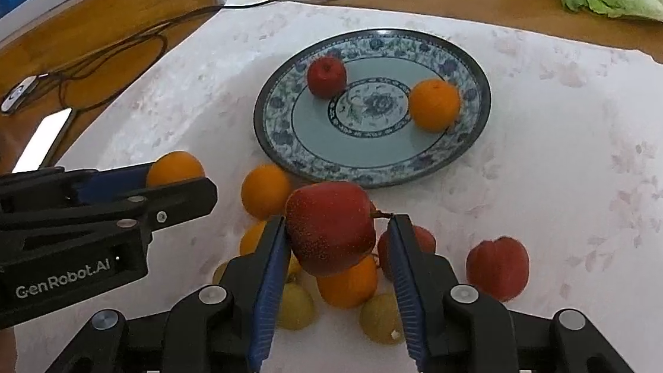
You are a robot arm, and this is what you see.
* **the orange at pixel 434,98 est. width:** 35 mm
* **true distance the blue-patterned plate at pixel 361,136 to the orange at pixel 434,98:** 58 mm
